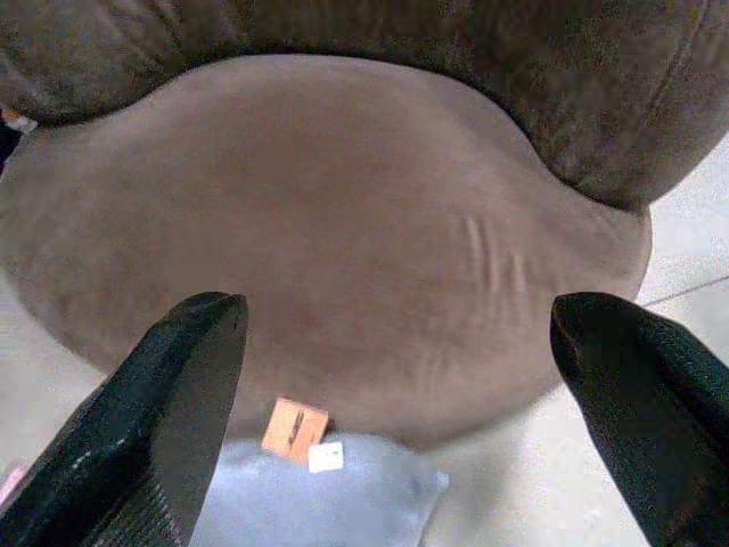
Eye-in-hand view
Input: What's the 3D distance point x=345, y=418 to point x=204, y=116?
Output: ~403 millimeters
Input: camera to point x=345, y=418 distance pls
Output: ~401 millimeters
Input: What's the distance to point x=360, y=111 from the camera position?
Output: ~571 millimeters
Input: Compute the depth of point x=422, y=25 in camera coordinates.
Output: ~608 millimeters
Input: Work out how far point x=204, y=116 is from the camera's viewpoint.
Output: ~569 millimeters
Input: How far away from the viewer does point x=128, y=318 sit?
Output: ~436 millimeters
Input: Estimate the camera's range to point x=66, y=67.
Output: ~552 millimeters
Input: What's the depth of point x=212, y=451 in this frame?
Output: ~85 millimeters
